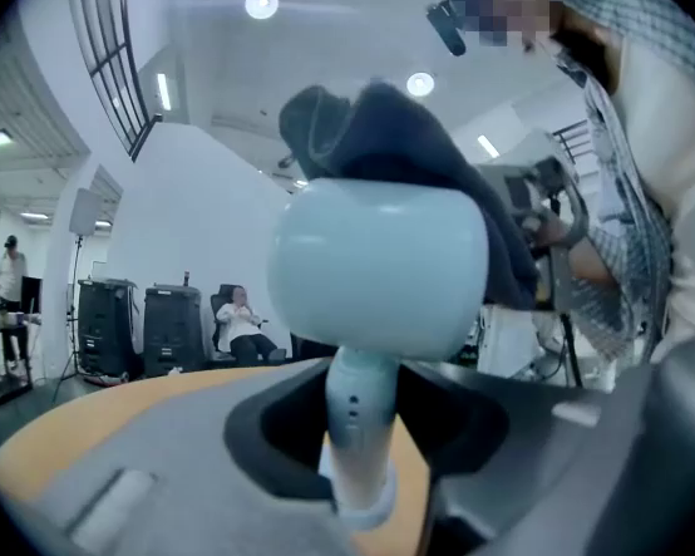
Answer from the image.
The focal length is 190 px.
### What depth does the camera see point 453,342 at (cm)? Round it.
7cm

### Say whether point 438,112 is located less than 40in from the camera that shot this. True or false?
False

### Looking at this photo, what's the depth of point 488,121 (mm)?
1978mm

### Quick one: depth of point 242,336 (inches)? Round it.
58in

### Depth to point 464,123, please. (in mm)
2190mm

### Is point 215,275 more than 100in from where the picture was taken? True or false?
False

